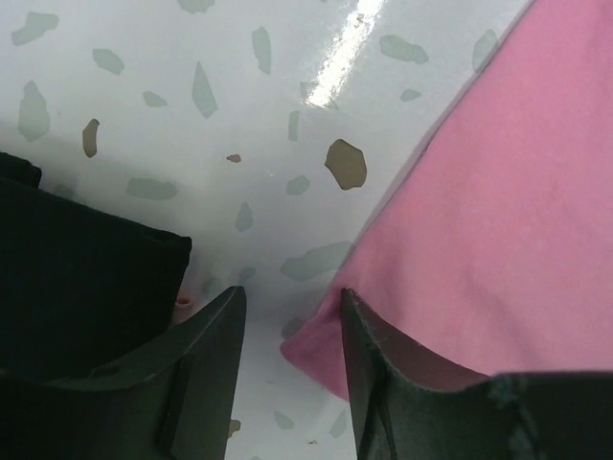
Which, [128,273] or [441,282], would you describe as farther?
[441,282]

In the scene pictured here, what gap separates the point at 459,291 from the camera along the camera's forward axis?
152 mm

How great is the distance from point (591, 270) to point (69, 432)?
17.6 cm

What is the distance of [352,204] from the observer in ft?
0.47

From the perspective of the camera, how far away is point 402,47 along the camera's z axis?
0.425ft

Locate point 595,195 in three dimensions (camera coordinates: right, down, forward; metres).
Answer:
(0.108, -0.014, 0.141)

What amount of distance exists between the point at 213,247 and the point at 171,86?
2.41 inches

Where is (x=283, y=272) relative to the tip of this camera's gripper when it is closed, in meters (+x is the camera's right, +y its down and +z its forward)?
(-0.004, -0.009, 0.002)

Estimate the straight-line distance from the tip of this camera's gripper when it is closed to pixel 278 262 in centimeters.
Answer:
1.4

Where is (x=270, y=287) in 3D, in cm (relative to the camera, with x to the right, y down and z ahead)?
(-1.7, 2.2, 15.2)

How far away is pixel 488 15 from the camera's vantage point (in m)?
0.13

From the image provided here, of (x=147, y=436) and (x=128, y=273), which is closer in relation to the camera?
(x=147, y=436)

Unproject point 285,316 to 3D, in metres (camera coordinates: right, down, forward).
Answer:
(-0.011, 0.035, 0.155)

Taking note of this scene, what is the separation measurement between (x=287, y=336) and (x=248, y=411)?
0.04m

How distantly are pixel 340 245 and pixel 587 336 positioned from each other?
113mm

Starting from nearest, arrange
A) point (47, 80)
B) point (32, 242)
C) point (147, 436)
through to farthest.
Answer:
point (147, 436), point (32, 242), point (47, 80)

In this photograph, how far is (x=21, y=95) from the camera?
0.441 feet

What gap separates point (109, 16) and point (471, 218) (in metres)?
0.15

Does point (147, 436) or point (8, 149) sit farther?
point (8, 149)

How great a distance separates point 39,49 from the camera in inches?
5.15

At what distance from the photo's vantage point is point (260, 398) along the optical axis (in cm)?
16.5

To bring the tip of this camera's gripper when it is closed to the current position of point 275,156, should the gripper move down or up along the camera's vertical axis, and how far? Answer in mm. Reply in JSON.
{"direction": "up", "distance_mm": 53}

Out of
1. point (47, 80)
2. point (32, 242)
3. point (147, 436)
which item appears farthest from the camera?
point (47, 80)

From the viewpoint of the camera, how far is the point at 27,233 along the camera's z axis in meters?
0.11

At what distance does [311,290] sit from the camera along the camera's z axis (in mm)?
152

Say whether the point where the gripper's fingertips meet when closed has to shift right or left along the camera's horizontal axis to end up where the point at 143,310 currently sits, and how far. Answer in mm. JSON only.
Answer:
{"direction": "left", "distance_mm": 47}

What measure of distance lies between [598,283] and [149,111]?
0.19 meters
